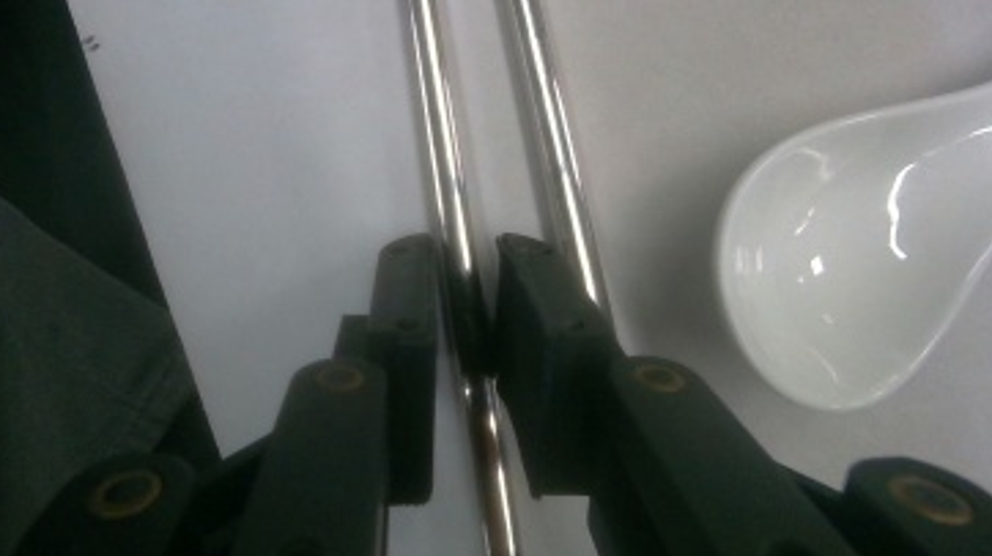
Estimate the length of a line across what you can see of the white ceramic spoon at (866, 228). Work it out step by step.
Physical span: about 4.3 cm
Opposite edges: (840, 122), (903, 380)
Span in pixels = sqrt((903 - 840)^2 + (380 - 122)^2) = 266 px
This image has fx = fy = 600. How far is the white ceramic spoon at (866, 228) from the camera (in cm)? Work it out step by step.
Distance from the camera = focal length * physical span / span in pixels = 600 * 4.3 / 266 = 9.7 cm
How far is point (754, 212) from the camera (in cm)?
9.3
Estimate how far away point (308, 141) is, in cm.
11.1
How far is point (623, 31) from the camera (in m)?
0.110
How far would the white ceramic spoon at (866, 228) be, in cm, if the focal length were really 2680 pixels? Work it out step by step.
Distance from the camera = focal length * physical span / span in pixels = 2680 * 4.3 / 266 = 43.3 cm
